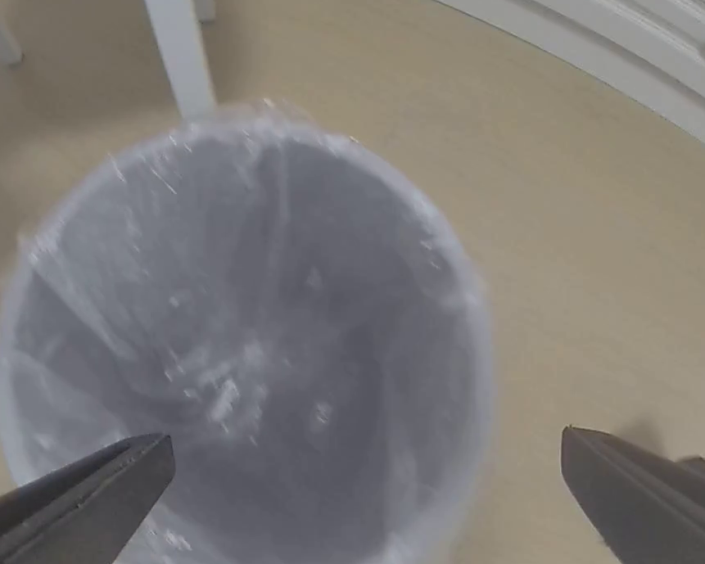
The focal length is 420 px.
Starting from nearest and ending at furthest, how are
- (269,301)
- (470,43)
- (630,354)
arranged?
(269,301) → (630,354) → (470,43)

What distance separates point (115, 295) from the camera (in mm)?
220

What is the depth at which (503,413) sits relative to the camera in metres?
0.413

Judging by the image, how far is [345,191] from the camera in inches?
8.68

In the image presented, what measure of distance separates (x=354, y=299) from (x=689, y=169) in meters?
0.640

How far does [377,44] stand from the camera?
57.8cm

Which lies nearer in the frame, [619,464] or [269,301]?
[619,464]

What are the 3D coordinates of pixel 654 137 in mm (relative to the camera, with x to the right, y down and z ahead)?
(490, -221, 569)

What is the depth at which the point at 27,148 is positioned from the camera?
461 millimetres

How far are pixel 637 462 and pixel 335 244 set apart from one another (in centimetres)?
19.5

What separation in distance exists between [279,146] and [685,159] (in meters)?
0.691

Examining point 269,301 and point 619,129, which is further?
point 619,129

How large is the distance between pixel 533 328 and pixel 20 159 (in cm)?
66.6

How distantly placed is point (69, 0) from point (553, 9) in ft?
2.724

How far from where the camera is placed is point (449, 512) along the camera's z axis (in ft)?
0.520

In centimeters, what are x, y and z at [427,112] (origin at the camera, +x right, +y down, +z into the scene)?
(10.1, -22.6, 53.7)

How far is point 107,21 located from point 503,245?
695 millimetres

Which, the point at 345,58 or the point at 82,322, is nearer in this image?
the point at 82,322

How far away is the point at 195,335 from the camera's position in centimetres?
27.7

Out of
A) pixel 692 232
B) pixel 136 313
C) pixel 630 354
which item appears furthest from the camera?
pixel 692 232

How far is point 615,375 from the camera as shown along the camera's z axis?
0.433 metres

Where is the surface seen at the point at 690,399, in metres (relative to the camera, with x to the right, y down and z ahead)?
(0.407, 0.154, 0.427)

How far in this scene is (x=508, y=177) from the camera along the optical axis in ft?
1.678
